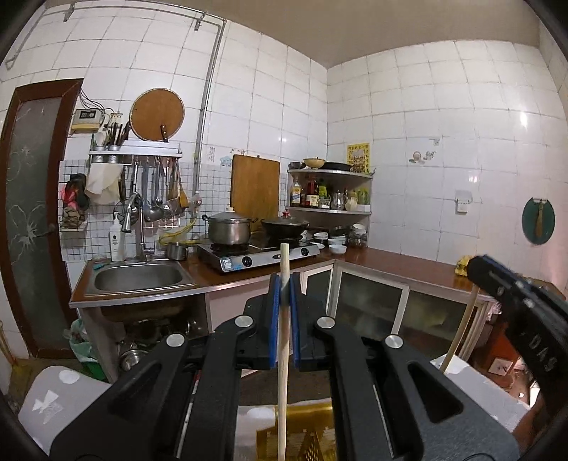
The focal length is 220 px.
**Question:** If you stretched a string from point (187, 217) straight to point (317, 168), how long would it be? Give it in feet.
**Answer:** ~3.5ft

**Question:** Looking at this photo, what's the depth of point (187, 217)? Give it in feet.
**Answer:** ~4.3ft

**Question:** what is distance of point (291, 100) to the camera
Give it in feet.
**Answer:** ~5.9ft

